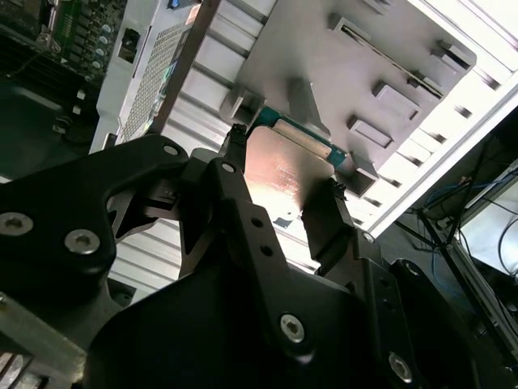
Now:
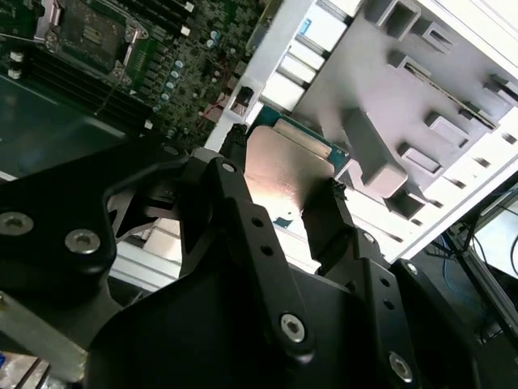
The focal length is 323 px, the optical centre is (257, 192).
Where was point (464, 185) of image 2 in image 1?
[421, 163]
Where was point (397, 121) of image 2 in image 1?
[344, 92]
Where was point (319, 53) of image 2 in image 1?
[255, 18]
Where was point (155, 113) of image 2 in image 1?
[88, 82]
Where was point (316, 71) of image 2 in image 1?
[255, 38]
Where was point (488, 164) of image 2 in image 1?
[444, 139]
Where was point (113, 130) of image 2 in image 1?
[48, 102]
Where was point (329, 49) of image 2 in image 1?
[266, 13]
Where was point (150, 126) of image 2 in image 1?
[82, 97]
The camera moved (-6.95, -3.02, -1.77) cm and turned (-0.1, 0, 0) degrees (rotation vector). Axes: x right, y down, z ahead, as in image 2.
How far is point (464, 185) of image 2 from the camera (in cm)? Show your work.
Match in image 1: (421, 163)
Lens distortion: small
Without the rotation = (421, 163) rotated by (0.1, 0, 0) degrees = (421, 162)
Parallax in x = 421 - 464 = -43 px
Pixels from centre = 421 - 257 = 164 px
Depth = (focal length * move right - pixels from centre * move ahead) / parallax = (323 * (-6.95) - 164 * (-1.77)) / (-43) = (-2244.85 - (-290.28)) / (-43) = -1954.57 / (-43) = 45.5 cm
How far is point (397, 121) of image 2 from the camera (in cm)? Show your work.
Match in image 1: (344, 92)
Lens distortion: small
Without the rotation = (344, 92) rotated by (0.1, 0, 0) degrees = (344, 91)
Parallax in x = 344 - 397 = -53 px
Pixels from centre = 344 - 257 = 87 px
Depth = (focal length * move right - pixels from centre * move ahead) / parallax = (323 * (-6.95) - 87 * (-1.77)) / (-53) = (-2244.85 - (-153.99)) / (-53) = -2090.86 / (-53) = 39.5 cm
